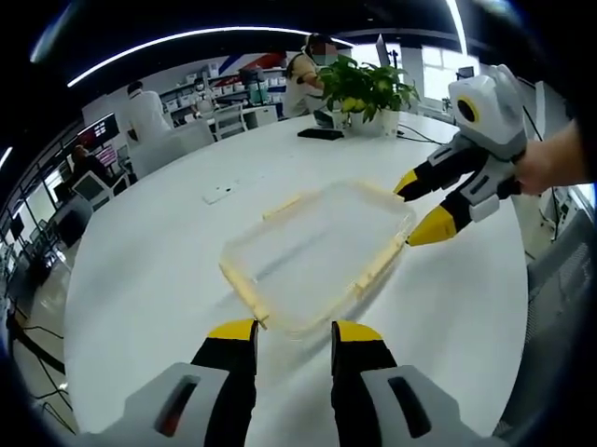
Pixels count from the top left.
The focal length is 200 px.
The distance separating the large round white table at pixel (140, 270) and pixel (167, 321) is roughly 5.2 inches.
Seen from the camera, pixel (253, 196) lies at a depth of 14.5 inches.
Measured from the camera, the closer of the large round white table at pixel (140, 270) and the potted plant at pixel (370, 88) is the large round white table.
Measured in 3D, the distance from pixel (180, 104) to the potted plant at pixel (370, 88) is 211.6 inches.
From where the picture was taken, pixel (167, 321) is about 7.1 inches away.
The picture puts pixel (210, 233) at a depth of 11.7 inches.
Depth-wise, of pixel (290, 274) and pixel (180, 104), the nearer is pixel (290, 274).
